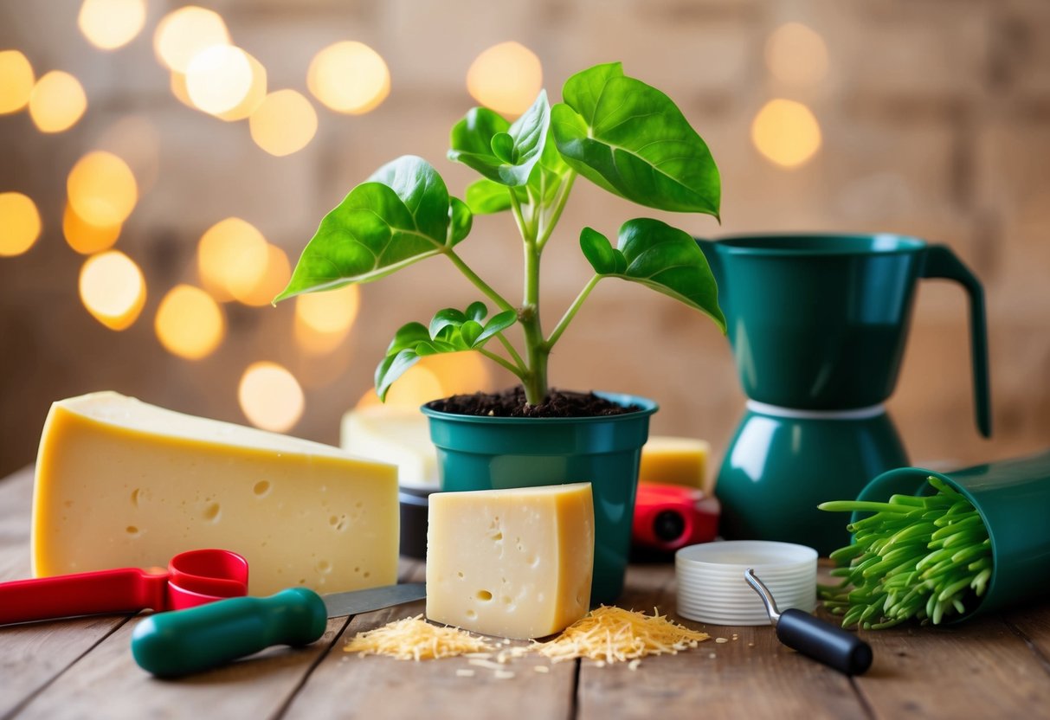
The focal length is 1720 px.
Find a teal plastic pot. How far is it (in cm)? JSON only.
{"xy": [555, 466], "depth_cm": 78.7}
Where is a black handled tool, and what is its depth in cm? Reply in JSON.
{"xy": [814, 634], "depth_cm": 71.9}
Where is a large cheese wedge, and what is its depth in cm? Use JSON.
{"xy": [208, 497], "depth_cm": 81.0}
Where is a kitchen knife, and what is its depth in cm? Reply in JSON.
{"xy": [251, 625], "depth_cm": 71.4}
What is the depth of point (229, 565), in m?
0.80
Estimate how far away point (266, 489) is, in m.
0.82
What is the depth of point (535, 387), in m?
0.81
